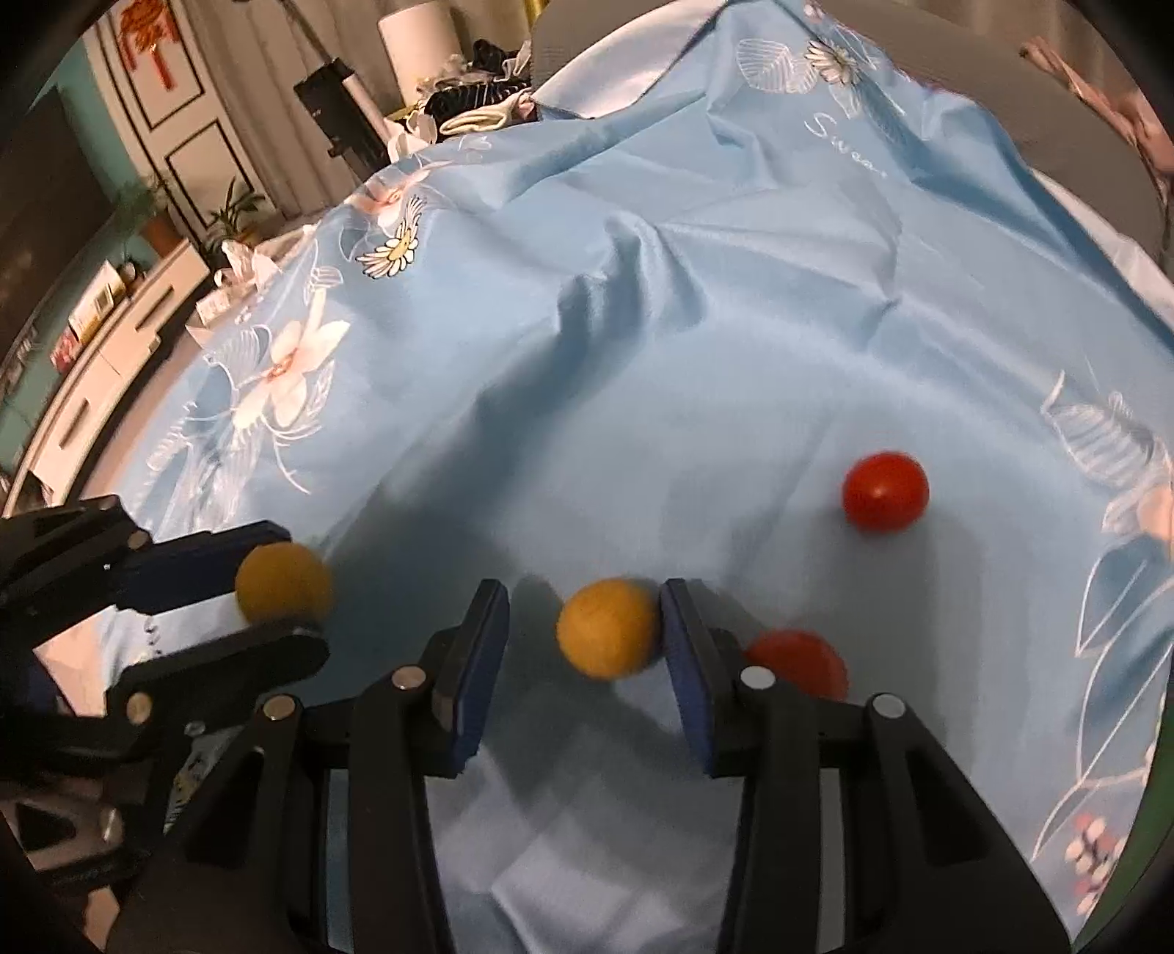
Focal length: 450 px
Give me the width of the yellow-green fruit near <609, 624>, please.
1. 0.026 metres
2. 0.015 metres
1
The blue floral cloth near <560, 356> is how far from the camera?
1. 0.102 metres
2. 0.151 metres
2
